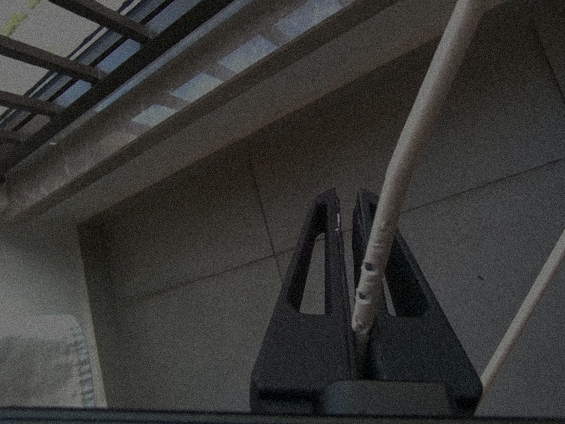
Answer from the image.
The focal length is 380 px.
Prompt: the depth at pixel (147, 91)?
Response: ~26.5 inches

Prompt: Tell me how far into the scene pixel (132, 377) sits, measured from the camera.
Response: ~45.2 inches

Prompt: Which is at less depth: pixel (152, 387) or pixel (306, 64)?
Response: pixel (306, 64)

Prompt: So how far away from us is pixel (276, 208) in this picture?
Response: ~34.1 inches

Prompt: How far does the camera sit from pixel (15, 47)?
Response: ~21.2 inches

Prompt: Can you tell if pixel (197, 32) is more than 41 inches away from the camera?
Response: nope

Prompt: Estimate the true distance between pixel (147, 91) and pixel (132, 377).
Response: ~34.0 inches

